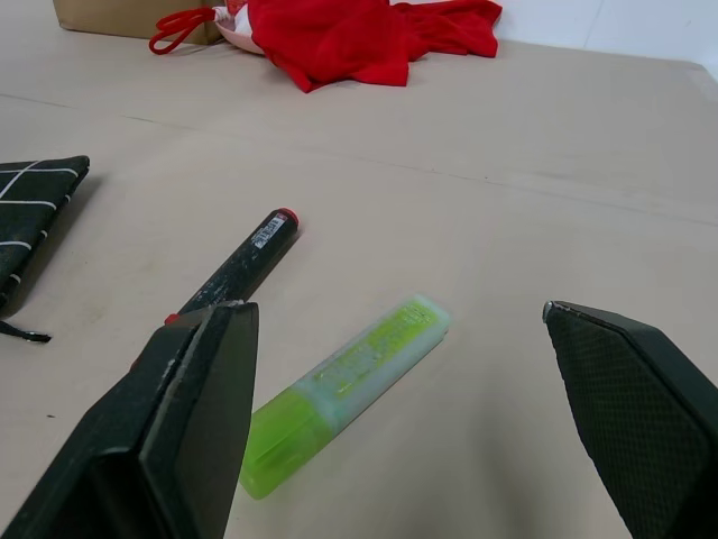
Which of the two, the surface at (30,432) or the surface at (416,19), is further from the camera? The surface at (416,19)
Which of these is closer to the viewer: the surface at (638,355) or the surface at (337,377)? The surface at (638,355)
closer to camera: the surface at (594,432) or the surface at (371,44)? The surface at (594,432)
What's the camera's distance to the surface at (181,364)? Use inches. 2.6 inches
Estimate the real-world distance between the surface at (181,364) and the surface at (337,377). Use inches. 4.0 inches
